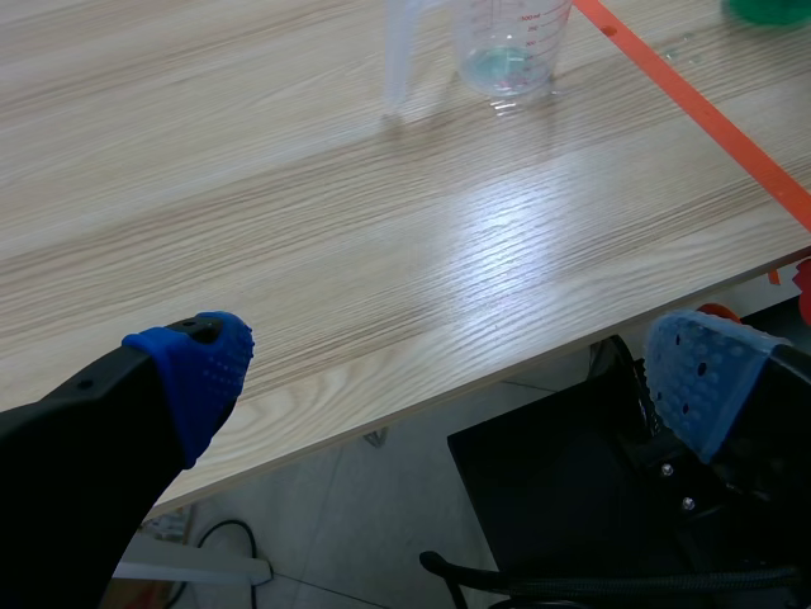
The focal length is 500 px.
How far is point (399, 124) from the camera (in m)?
0.36
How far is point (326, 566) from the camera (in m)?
0.83
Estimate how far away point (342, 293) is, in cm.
29.3
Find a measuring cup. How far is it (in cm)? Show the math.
Location: (508, 41)
Endpoints: (455, 48), (558, 48)
Apparent span = 558 - 455 = 103 px
Physical span ≈ 6.9 cm
Distance = focal length · physical span / apparent span = 500 · 6.9 / 103 = 33.5 cm
